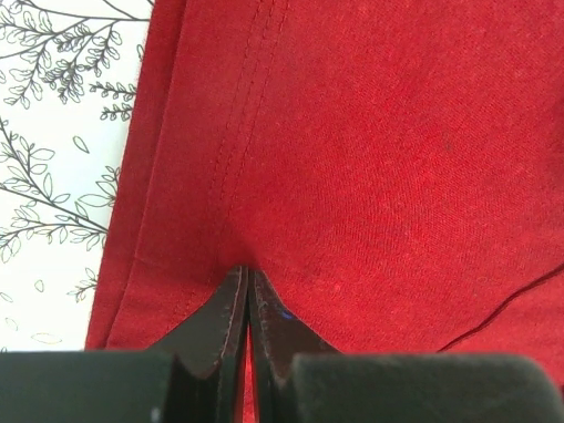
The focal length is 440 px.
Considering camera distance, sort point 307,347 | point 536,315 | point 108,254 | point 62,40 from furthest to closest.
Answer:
point 536,315
point 108,254
point 62,40
point 307,347

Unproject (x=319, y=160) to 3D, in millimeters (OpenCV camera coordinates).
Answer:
(11, -15, 132)

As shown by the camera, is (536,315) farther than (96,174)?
Yes

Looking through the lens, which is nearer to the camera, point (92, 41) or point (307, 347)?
point (307, 347)

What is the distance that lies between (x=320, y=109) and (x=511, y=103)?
58mm

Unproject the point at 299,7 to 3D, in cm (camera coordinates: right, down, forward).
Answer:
(0.4, -5.2, 11.2)

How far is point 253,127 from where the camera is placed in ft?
0.409

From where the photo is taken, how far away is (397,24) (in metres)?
0.118

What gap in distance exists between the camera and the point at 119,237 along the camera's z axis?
0.133 metres

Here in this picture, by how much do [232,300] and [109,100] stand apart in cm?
6.3

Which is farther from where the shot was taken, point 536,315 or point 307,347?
point 536,315

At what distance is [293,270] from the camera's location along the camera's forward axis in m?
0.149

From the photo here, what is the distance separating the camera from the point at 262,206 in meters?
0.136

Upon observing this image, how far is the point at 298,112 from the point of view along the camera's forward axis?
0.125 meters

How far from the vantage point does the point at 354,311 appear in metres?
0.162

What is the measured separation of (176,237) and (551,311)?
0.482 feet

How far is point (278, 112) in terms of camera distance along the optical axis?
4.88 inches

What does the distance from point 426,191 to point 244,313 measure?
72 mm

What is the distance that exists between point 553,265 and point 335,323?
0.271 ft

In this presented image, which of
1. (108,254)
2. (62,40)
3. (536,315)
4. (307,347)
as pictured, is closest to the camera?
(307,347)

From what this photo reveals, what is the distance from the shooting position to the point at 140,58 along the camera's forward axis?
111mm

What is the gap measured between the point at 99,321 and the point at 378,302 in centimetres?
10.1

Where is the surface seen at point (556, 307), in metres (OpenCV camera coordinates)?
(0.107, 0.037, 0.174)
